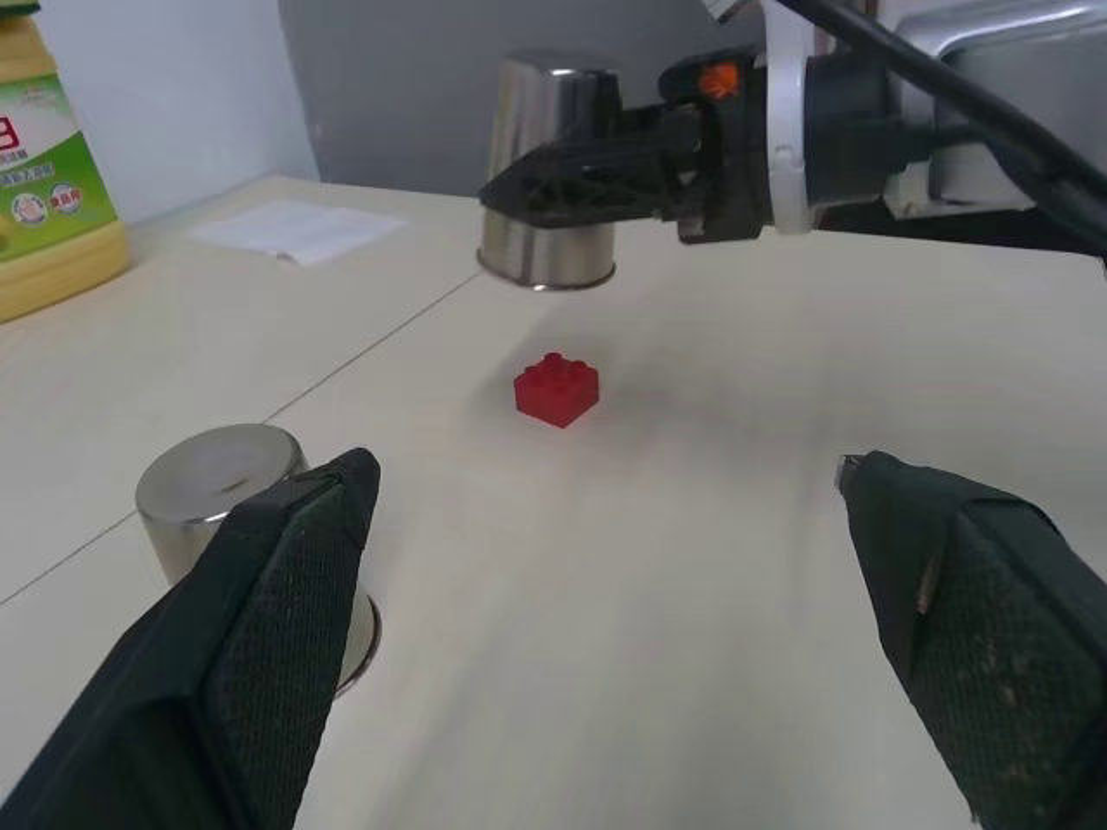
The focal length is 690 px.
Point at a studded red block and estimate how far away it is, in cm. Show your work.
Location: (557, 389)
Endpoints: (517, 376), (596, 402)
Apparent size = √((596 - 517)² + (402 - 376)²) = 83 px
Physical size ≈ 4.2 cm
Distance = focal length · physical size / apparent size = 690 · 4.2 / 83 = 34.9 cm
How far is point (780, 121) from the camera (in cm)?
20.1
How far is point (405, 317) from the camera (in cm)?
45.4
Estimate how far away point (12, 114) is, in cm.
46.5
